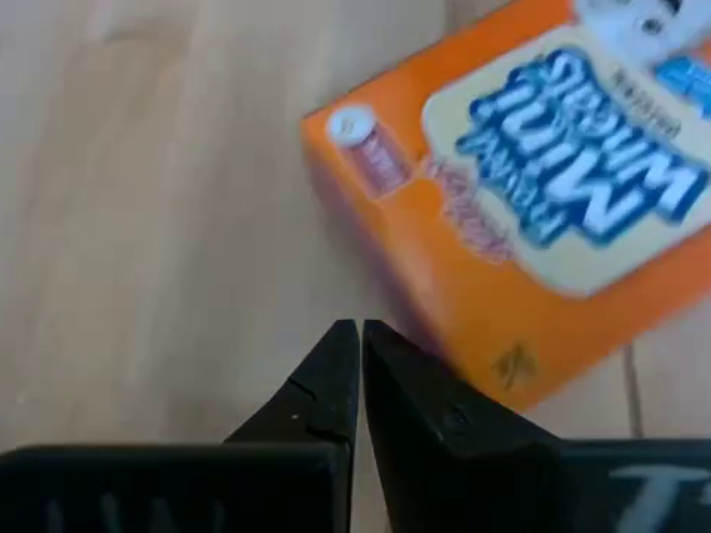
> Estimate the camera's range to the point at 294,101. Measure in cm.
15.9 cm.
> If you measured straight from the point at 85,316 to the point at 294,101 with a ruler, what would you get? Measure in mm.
94 mm.
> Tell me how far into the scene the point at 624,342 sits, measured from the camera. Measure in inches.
3.5 in.
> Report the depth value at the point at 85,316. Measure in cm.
13.9 cm.
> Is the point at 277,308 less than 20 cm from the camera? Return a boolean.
True
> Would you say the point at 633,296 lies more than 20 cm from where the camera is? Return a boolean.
False
